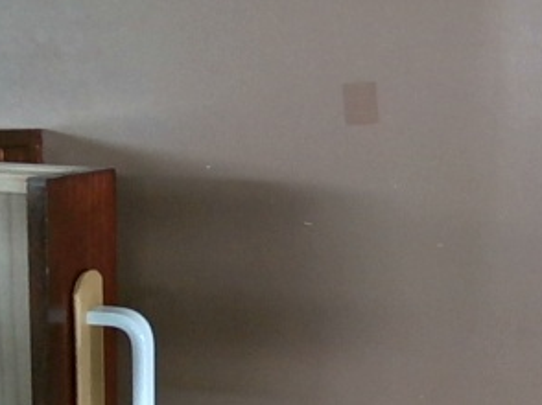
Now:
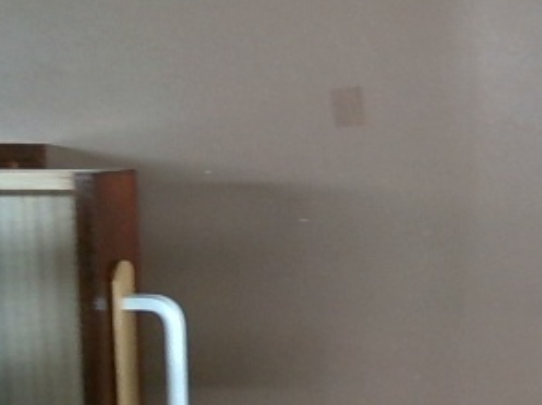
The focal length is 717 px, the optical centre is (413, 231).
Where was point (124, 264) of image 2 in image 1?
[91, 274]
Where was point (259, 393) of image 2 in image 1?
[253, 400]
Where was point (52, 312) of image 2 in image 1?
[20, 317]
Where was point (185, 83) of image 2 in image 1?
[187, 70]
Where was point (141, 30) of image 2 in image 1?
[143, 11]
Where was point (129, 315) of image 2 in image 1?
[93, 330]
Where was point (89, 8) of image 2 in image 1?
out of view
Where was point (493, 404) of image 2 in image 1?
out of view
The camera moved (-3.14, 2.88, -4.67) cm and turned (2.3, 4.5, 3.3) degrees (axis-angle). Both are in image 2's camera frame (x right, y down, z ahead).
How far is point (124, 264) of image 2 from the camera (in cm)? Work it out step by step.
Match in image 1: (91, 274)
Lens distortion: small
With the camera's turn undone = (91, 274) rotated by (-2.3, -4.5, -3.3) degrees = (23, 326)
Disparity in x = 23 - 124 = -101 px
Pixels from centre = 23 - 413 = -390 px
Depth = (focal length × move right - pixels from centre × move ahead) / disparity = (717 × (-3.14) - (-390) × (-4.67)) / (-101) = (-2251.38 - 1821.3) / (-101) = -4072.68 / (-101) = 40.3 cm
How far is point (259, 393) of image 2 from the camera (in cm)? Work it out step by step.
Match in image 1: (253, 400)
Lens distortion: small
With the camera's turn undone = (253, 400) rotated by (-2.3, -4.5, -3.3) degrees = (202, 445)
Disparity in x = 202 - 259 = -57 px
Pixels from centre = 202 - 413 = -211 px
Depth = (focal length × move right - pixels from centre × move ahead) / disparity = (717 × (-3.14) - (-211) × (-4.67)) / (-57) = (-2251.38 - 985.37) / (-57) = -3236.75 / (-57) = 56.8 cm
